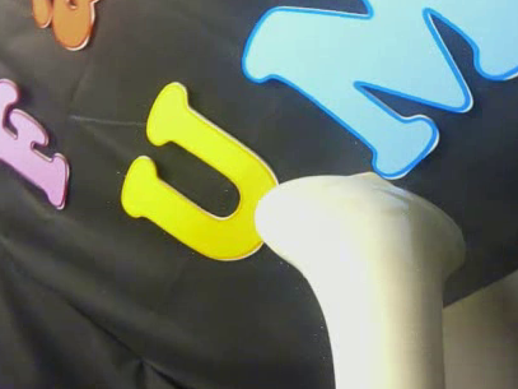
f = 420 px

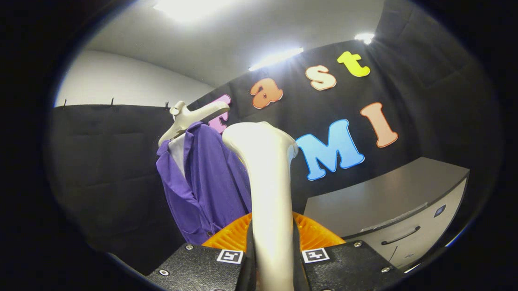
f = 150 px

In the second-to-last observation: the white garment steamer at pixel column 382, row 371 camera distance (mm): 103
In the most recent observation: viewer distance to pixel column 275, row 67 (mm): 1006
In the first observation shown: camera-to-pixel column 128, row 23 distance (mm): 620
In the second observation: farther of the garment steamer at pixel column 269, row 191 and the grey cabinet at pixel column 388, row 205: grey cabinet
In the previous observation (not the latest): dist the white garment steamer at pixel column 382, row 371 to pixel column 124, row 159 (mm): 747
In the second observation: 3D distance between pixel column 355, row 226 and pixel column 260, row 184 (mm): 321
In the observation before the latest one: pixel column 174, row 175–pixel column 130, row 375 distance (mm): 673
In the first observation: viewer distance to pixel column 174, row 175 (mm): 735
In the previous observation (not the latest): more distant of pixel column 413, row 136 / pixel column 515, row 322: pixel column 413, row 136
